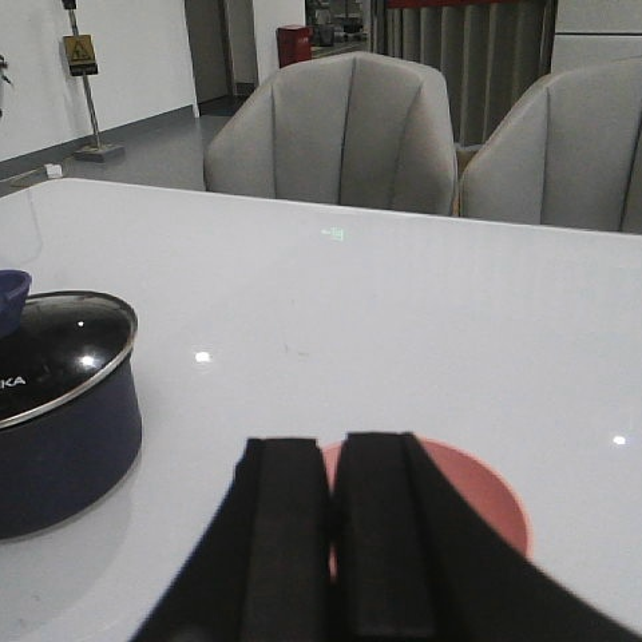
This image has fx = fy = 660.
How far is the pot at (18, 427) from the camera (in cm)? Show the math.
Actual size ≈ 12.6 cm
Opposite edges: (11, 334), (20, 533)
Apparent size = √((20 − 11)² + (533 − 334)²) = 199 px
Depth = focal length × actual size / apparent size = 660 × 12.6 / 199 = 41.8 cm
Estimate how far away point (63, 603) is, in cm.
37.2
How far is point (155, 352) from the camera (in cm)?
61.6
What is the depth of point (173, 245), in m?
0.866
